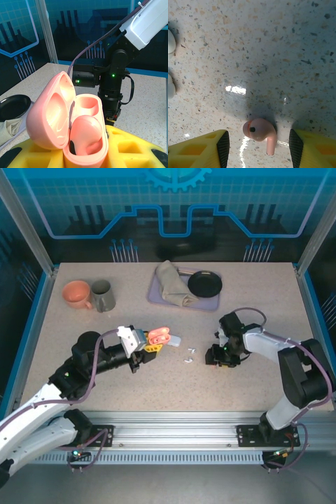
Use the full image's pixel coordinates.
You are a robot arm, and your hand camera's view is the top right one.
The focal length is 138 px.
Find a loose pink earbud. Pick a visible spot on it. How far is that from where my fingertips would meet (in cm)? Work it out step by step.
Where the fingertips would meet: at (259, 136), depth ≈ 9.3 cm
Loose pink earbud: at (257, 129), depth ≈ 8.8 cm
Ahead = object depth - fingertip depth = 8.8 - 9.3 = -0.5 cm
Right of the fingertips ≈ -0.1 cm
Down from the fingertips ≈ -0.6 cm
Straight-line distance = sqrt(ahead^2 + right^2 + down^2) = sqrt((-0.5)^2 + (-0.1)^2 + (-0.6)^2) = 0.8 cm
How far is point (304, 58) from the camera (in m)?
0.072
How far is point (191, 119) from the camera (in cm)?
12.8
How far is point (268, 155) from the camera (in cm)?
10.9
